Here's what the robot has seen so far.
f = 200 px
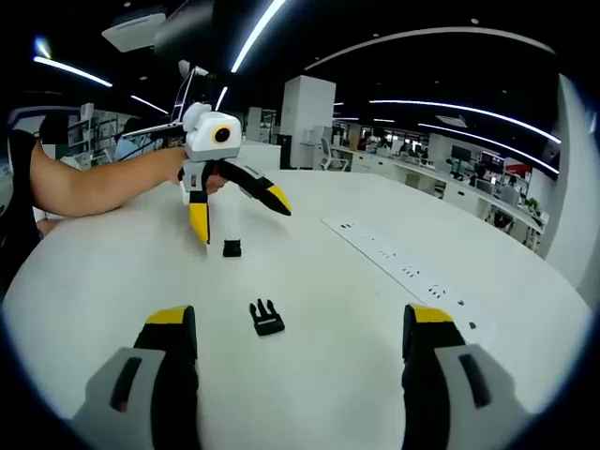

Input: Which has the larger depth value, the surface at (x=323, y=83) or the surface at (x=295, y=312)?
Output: surface at (x=323, y=83)
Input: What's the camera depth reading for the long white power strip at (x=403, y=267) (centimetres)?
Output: 21.4
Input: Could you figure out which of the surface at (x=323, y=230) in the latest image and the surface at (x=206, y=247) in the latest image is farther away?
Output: surface at (x=323, y=230) in the latest image
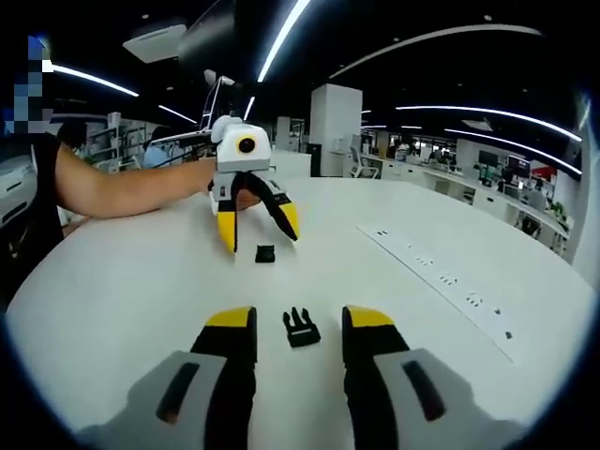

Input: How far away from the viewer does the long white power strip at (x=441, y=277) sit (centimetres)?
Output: 17.7
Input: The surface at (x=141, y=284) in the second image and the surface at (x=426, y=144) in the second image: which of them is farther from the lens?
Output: surface at (x=426, y=144) in the second image
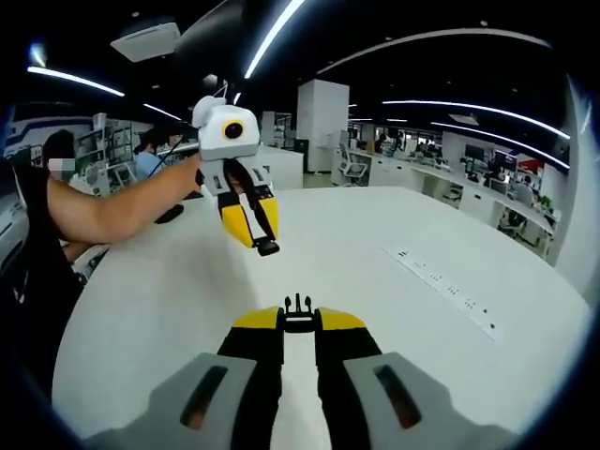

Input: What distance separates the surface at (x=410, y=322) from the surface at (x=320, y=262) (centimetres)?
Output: 17.4
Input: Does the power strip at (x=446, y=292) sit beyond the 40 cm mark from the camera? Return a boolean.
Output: False
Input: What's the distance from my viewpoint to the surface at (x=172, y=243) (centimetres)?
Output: 35.0
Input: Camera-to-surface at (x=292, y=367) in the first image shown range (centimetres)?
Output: 10.3
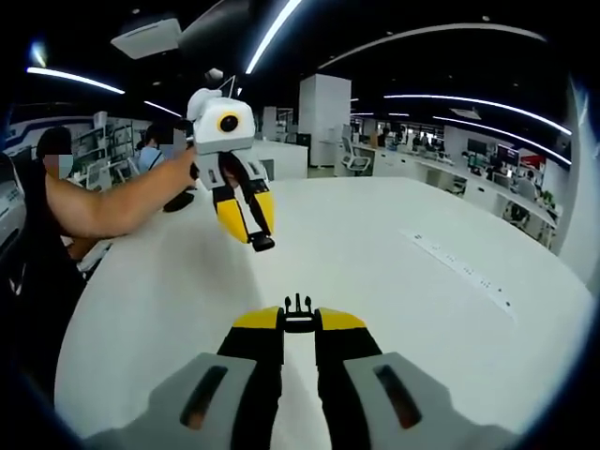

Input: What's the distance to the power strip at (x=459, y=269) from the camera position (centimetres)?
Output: 24.5
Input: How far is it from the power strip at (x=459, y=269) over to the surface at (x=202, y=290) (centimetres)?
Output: 38.9
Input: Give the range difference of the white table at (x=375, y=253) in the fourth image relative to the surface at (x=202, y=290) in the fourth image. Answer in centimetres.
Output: 8.2
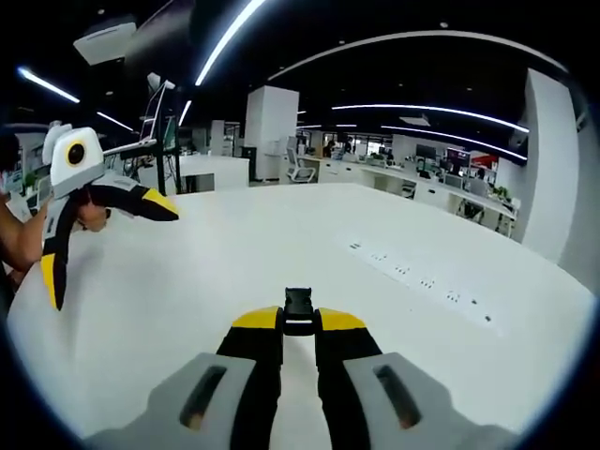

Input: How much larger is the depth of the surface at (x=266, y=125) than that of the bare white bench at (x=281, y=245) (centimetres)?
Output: 396.5
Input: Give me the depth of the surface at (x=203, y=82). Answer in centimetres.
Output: 358.0
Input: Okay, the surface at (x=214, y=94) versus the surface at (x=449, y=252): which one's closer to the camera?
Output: surface at (x=449, y=252)
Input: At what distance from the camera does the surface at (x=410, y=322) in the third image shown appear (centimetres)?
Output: 20.1
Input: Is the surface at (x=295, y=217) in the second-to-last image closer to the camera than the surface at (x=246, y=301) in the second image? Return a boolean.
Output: False
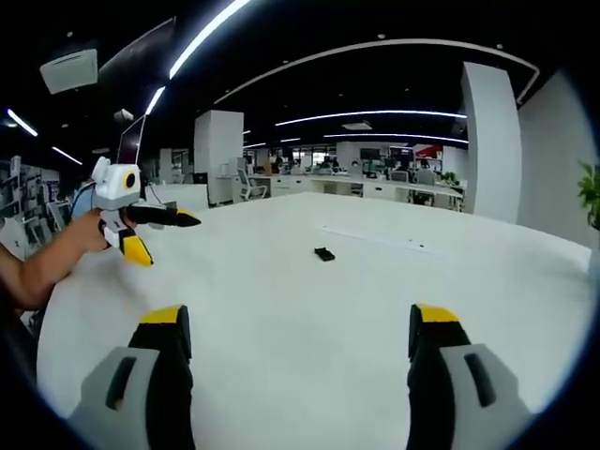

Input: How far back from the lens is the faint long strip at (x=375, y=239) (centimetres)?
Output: 38.6
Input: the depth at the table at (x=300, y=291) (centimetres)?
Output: 22.7
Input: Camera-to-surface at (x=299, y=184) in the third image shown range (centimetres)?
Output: 221.0
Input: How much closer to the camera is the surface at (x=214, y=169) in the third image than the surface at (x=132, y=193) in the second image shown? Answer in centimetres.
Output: 5.1
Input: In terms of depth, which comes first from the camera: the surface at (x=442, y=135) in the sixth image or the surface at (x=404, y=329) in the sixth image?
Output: surface at (x=404, y=329) in the sixth image
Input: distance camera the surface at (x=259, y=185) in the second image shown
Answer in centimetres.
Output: 25.3
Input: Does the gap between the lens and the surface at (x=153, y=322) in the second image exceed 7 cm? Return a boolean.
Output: True
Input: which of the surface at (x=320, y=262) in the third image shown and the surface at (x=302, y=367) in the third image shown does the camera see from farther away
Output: surface at (x=320, y=262) in the third image shown
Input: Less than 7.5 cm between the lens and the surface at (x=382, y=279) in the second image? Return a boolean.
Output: False
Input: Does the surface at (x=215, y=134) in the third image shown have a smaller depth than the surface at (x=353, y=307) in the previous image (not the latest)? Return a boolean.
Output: False
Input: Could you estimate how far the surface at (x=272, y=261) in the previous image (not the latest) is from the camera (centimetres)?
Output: 24.4
